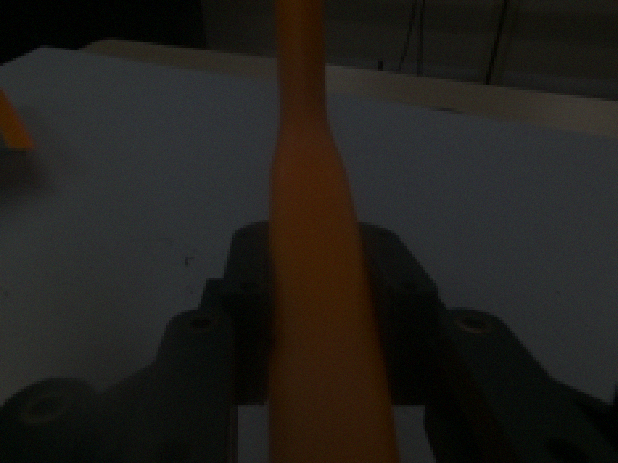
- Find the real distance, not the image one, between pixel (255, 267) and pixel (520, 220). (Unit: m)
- 0.210 metres
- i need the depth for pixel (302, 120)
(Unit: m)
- 0.155 metres
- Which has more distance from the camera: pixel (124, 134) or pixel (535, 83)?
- pixel (535, 83)
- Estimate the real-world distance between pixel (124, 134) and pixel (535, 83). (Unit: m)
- 1.318 metres
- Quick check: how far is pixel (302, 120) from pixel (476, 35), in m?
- 1.342 metres
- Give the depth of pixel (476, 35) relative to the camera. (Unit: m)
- 1.280 metres
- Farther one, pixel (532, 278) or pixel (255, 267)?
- pixel (532, 278)
